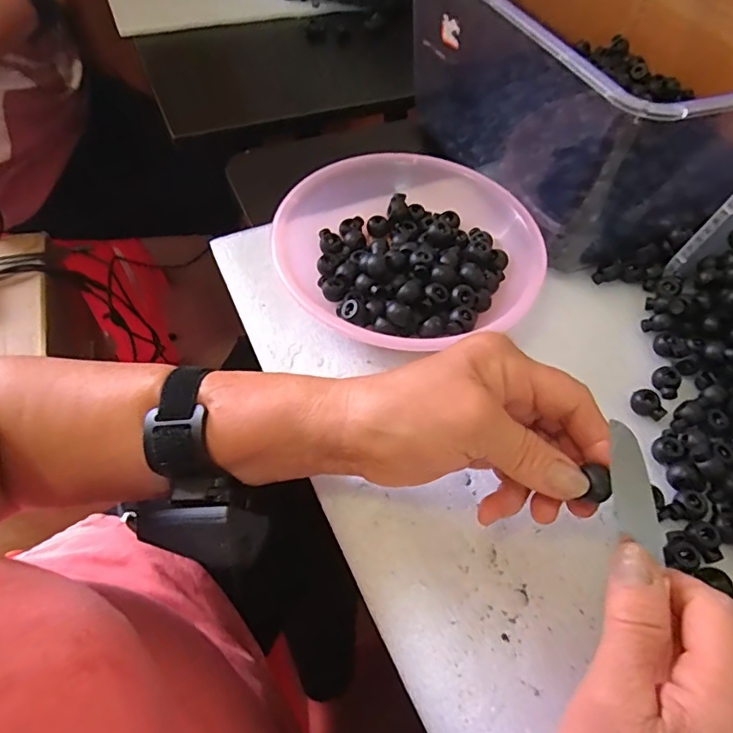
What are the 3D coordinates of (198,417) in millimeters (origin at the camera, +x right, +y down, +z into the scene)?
(-86, 26, 271)

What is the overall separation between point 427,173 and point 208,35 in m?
0.379

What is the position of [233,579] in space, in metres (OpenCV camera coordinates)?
(-0.139, 0.223, 0.553)

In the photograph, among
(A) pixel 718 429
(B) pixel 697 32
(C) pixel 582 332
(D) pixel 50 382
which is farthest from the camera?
(B) pixel 697 32

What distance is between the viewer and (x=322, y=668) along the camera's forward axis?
67.4 centimetres

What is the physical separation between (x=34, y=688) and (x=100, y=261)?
746 millimetres

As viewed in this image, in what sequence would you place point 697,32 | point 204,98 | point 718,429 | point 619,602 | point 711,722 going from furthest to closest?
point 204,98, point 697,32, point 718,429, point 619,602, point 711,722

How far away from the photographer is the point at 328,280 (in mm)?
381

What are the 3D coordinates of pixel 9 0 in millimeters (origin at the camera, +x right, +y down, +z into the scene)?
(-395, -405, 584)

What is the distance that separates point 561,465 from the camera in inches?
9.59

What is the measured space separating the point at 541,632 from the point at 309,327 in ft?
0.762

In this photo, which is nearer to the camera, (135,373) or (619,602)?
(619,602)

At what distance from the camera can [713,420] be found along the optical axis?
340 mm

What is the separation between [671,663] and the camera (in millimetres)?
206

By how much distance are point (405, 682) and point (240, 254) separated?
305mm

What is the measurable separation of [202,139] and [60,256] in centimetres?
26.2

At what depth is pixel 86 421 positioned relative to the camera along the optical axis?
0.280m

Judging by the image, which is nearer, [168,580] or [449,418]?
[449,418]

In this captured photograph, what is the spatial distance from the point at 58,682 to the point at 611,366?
1.158 ft

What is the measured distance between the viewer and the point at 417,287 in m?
0.363

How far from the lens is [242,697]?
340mm

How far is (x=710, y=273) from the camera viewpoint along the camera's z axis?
384 millimetres

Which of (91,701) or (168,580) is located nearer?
(91,701)
